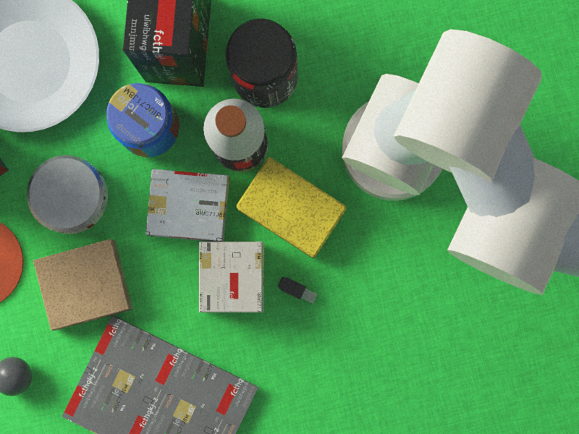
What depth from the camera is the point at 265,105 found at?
4.496 feet

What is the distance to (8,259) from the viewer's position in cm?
138.0

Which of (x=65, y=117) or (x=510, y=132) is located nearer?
(x=510, y=132)

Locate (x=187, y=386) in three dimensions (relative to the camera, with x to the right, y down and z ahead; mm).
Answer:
(-111, 186, 1356)

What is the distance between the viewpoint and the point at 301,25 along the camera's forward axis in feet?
4.592

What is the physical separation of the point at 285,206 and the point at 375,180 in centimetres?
10.2

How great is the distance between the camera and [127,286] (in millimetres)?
1378

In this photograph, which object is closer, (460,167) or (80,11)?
(460,167)

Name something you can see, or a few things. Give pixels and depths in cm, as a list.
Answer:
- box [82, 284]: 135.1 cm

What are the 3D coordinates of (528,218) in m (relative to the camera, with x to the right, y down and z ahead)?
(0.194, 0.001, 1.007)

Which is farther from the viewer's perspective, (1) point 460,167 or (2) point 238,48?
(2) point 238,48

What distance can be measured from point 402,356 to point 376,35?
1.181 feet

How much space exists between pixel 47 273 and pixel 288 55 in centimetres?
35.8

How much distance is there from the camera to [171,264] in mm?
1381

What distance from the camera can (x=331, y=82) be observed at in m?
1.394

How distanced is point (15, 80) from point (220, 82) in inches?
9.08

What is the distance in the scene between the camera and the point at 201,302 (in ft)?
4.324

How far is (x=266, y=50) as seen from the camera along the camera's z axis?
49.69 inches
